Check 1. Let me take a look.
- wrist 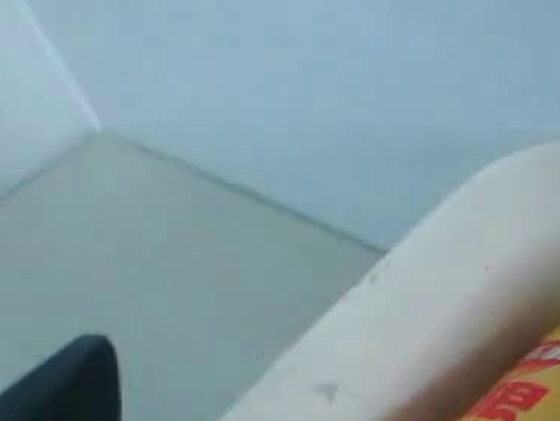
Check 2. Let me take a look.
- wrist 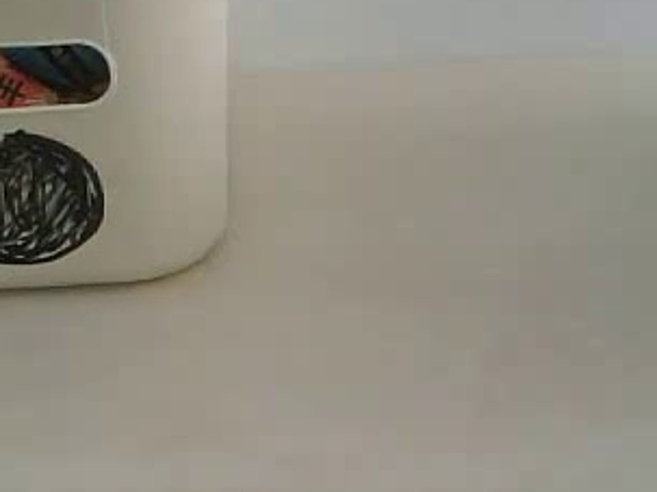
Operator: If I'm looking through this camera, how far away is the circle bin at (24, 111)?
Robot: 42.5 cm.
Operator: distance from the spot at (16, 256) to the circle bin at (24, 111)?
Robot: 7.2 cm.
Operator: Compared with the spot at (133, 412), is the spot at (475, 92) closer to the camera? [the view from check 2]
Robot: No.
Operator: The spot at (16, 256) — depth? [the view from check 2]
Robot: 46.4 cm.
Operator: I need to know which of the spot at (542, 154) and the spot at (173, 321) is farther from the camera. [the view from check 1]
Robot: The spot at (173, 321).
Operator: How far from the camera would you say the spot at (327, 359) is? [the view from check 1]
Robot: 25.6 cm.
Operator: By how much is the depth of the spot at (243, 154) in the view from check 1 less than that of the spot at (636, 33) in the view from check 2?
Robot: 13.7 cm.
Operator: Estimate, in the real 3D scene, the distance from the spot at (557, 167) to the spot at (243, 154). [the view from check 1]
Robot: 31.2 cm.
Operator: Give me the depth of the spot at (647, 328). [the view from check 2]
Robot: 45.3 cm.
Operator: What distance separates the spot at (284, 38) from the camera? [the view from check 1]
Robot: 43.1 cm.
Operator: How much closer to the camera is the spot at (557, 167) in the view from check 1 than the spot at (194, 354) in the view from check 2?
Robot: 14.7 cm.
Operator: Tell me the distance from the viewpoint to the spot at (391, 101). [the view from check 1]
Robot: 39.8 cm.
